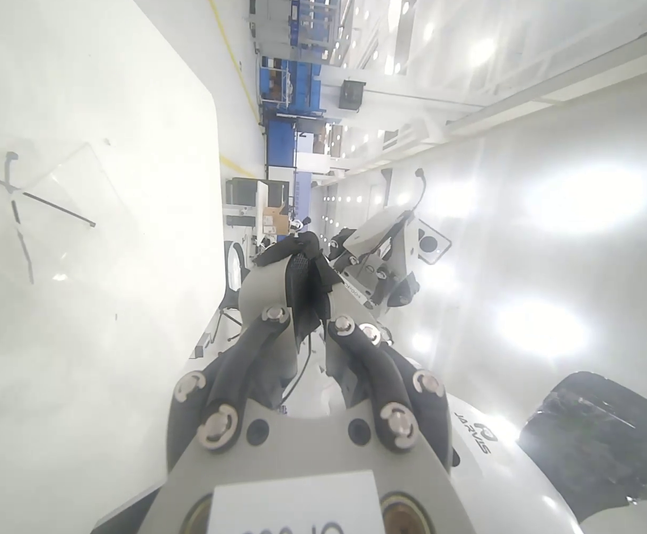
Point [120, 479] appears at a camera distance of 30.2 cm.
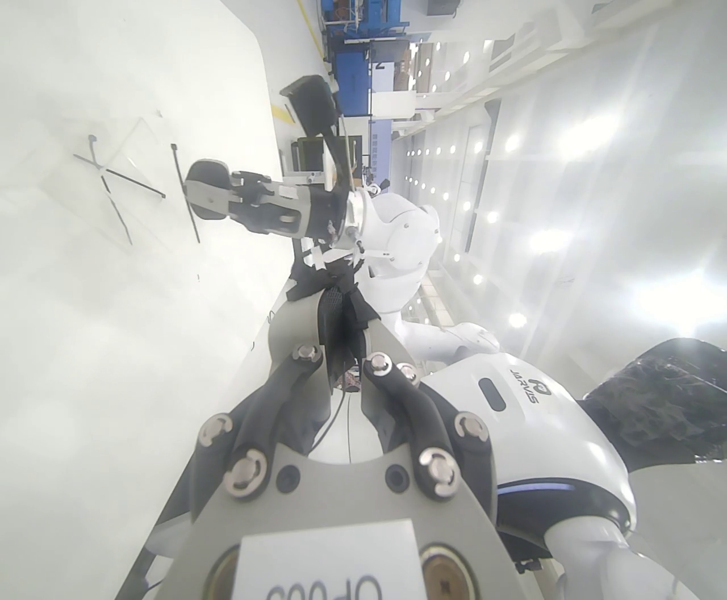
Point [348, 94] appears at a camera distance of 538.6 cm.
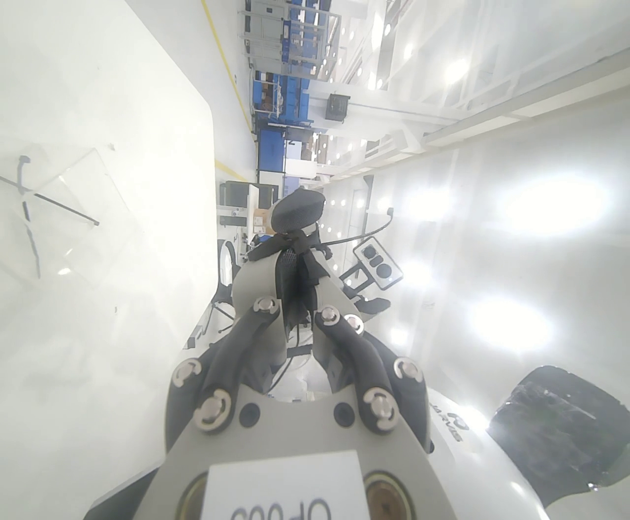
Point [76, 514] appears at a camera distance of 24.4 cm.
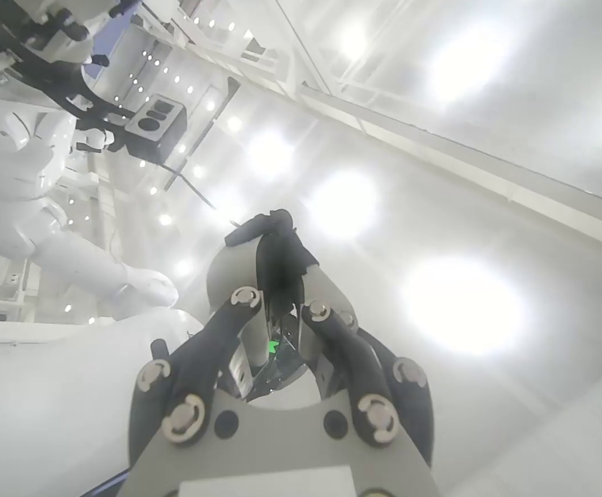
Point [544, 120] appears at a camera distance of 305.1 cm.
